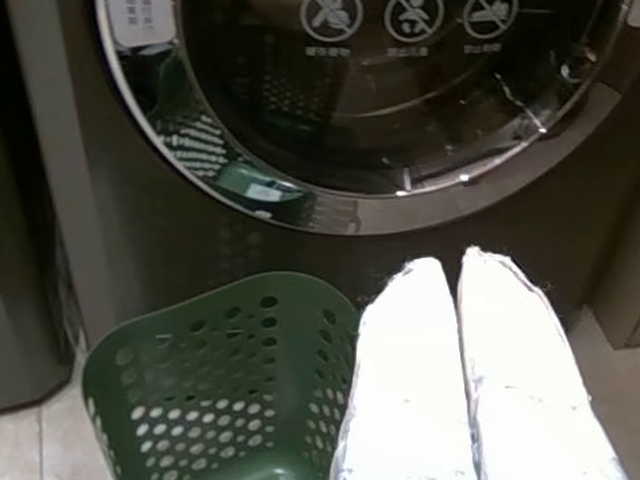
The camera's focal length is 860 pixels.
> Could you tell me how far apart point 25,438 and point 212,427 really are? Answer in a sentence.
Measured in 3D, the distance from point 25,438 to point 212,427 is 267 mm.
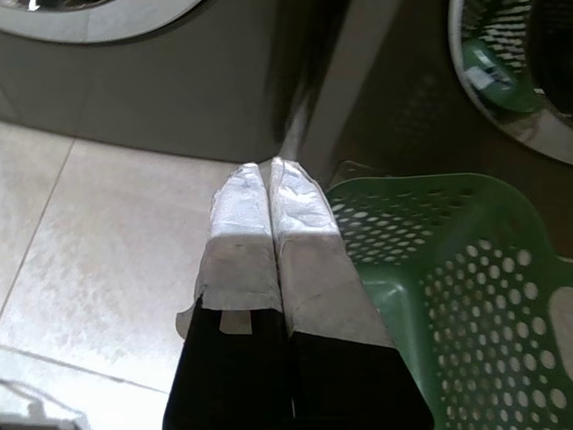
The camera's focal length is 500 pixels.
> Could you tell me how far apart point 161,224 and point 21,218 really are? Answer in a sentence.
Measured in 3D, the distance from point 161,224 to point 21,218 is 244 mm.
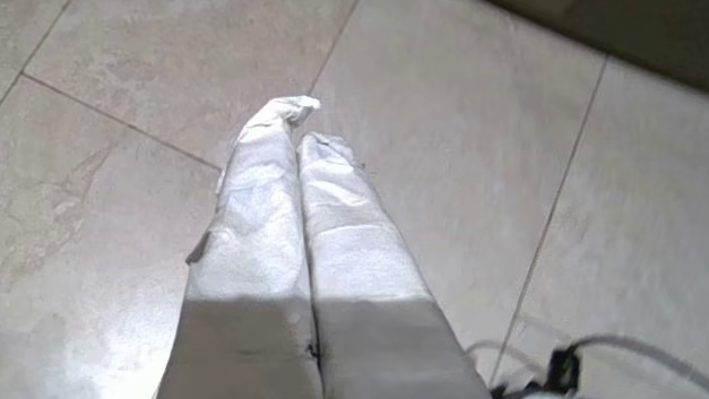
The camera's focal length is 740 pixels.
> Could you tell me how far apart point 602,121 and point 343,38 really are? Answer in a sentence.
Measured in 3D, the distance from point 602,121 to point 343,38 is 354 mm.
